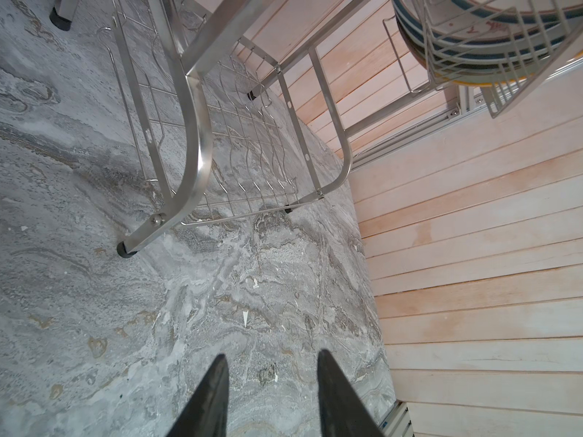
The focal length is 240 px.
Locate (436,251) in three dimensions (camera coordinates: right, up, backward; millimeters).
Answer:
(411, -88, -730)

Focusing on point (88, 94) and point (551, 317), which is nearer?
point (88, 94)

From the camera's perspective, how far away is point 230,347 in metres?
0.284

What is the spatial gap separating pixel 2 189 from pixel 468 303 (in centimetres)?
87.1

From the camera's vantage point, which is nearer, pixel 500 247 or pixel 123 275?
pixel 123 275

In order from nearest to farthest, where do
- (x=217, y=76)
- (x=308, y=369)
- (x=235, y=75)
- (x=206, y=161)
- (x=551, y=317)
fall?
1. (x=206, y=161)
2. (x=308, y=369)
3. (x=217, y=76)
4. (x=235, y=75)
5. (x=551, y=317)

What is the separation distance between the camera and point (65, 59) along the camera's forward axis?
22.6cm

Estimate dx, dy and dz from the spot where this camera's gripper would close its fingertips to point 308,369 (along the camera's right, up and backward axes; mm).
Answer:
(32, -174, -295)

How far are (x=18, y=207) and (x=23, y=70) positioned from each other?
0.117m

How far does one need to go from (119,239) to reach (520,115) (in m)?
0.932

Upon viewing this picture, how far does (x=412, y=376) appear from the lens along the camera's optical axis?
2.300ft

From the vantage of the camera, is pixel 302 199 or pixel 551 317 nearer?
pixel 302 199

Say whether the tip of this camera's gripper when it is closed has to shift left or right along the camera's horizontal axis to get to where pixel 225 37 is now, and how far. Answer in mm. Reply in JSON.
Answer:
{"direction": "left", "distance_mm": 28}

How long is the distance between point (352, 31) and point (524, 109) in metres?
0.517

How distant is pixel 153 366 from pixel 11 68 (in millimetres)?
268

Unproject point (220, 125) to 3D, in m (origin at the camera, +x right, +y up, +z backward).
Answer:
(-0.117, 0.140, -0.390)

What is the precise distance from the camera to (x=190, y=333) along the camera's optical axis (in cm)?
24.8

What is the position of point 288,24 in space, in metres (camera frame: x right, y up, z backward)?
(-0.009, 0.349, -0.478)

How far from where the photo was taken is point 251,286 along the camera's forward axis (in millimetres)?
342

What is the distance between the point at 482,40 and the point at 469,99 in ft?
1.963

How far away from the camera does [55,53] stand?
220 millimetres

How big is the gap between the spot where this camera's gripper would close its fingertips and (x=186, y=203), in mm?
108

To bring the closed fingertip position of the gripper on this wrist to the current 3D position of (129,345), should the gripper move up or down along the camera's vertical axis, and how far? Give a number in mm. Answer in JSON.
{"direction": "down", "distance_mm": 52}

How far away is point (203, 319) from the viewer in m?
0.266

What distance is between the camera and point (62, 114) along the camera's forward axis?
0.210 meters

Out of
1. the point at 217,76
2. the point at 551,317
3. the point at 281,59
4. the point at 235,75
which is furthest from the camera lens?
the point at 551,317

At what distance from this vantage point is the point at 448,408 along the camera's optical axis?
649 mm
